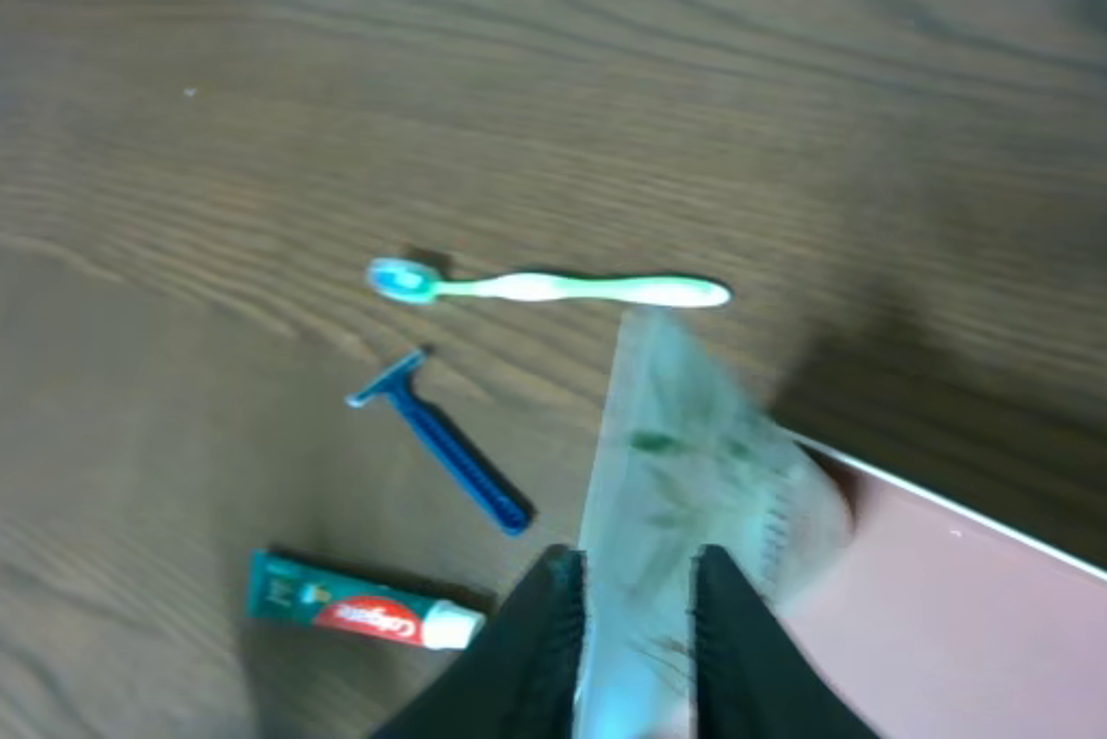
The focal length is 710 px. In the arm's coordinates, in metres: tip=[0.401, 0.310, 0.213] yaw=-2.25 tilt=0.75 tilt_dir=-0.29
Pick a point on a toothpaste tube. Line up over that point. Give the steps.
Toothpaste tube: pixel (302, 594)
Going straight down, the gripper lands at: (805, 551)
Error right in the image ≈ -0.248 m
Error up in the image ≈ -0.025 m
Image right, in the arm's axes = (cos(yaw), sin(yaw)) = (cos(-2.25), sin(-2.25)) = (-0.628, -0.778)
Image up, in the arm's axes = (-sin(yaw), cos(yaw)) = (0.778, -0.628)
Move = error right * image right + error up * image up = -0.248 * (-0.628, -0.778) + (-0.025) * (0.778, -0.628) = (0.136, 0.209) m
Goal = tip + move = (0.401, 0.310) + (0.136, 0.209) = (0.537, 0.519) m
Distance to move = sqrt(0.136^2 + 0.209^2) = 0.249 m
Lined up already (within 0.02 m)? 0.249 >= 0.02, so no
